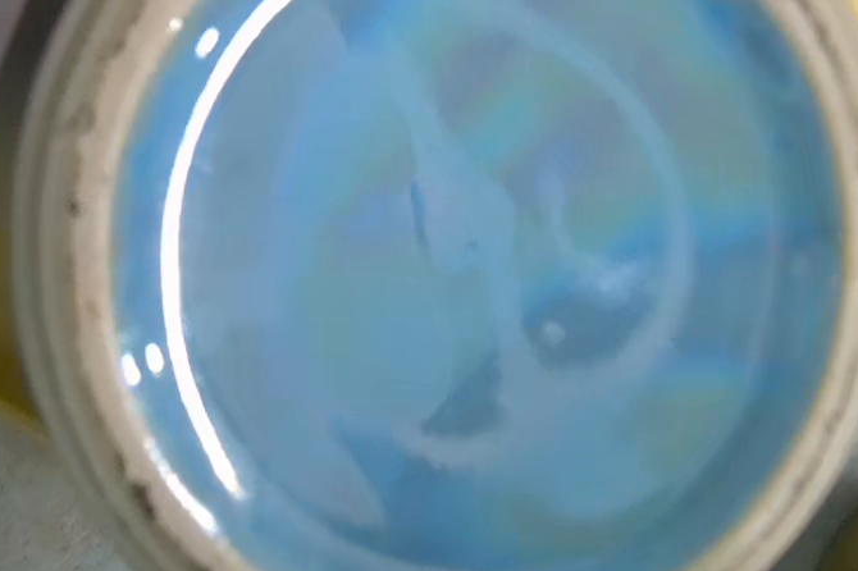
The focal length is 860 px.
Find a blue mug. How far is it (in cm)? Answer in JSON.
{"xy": [461, 242], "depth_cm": 7.8}
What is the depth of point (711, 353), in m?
0.080
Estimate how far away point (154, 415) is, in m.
0.074
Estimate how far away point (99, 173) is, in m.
0.072
